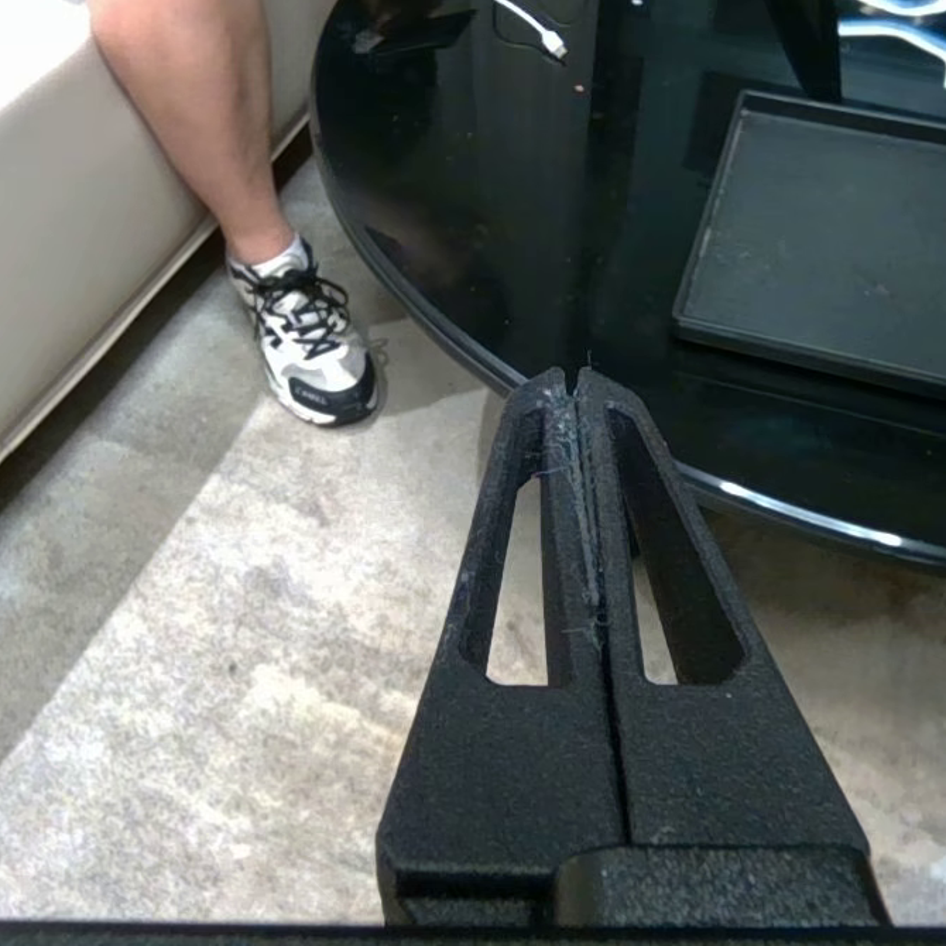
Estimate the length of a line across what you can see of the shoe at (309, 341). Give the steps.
Actual size ≈ 19.7 cm
Edge pixels: (278, 255), (339, 424)
Size in pixels = √((339 - 278)² + (424 - 255)²) = 180 px
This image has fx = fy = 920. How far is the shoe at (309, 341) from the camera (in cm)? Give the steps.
Depth = focal length · actual size / size in pixels = 920 · 19.7 / 180 = 100.7 cm
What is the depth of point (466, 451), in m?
1.030
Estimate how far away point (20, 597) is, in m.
0.932
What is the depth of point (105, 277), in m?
0.947
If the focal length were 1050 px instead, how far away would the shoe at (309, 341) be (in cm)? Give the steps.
Depth = focal length · actual size / size in pixels = 1050 · 19.7 / 180 = 114.9 cm
